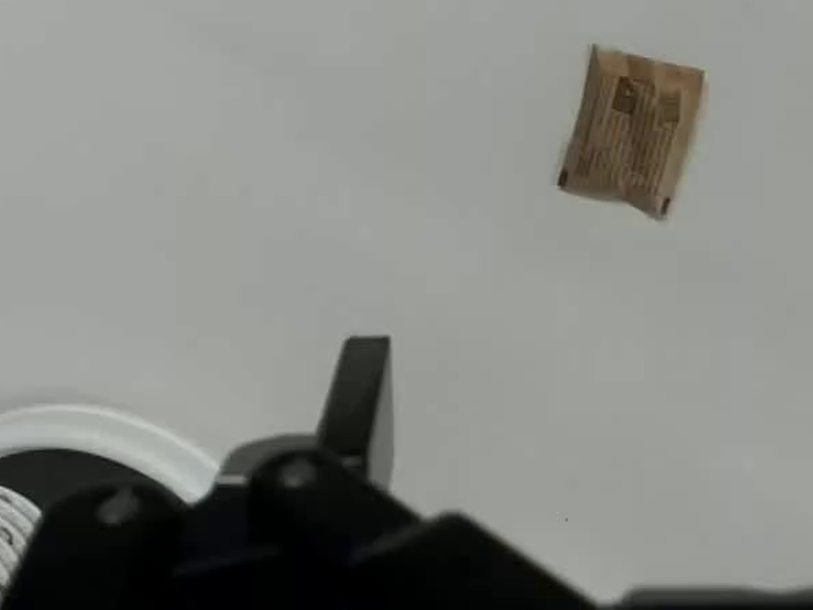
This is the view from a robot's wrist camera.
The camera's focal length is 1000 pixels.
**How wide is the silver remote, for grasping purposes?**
I can't answer that: there isn't a silver remote in the photo.

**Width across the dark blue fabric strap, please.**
I can't see the dark blue fabric strap here.

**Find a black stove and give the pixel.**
I don't see any black stove in this image.

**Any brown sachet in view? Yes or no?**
yes

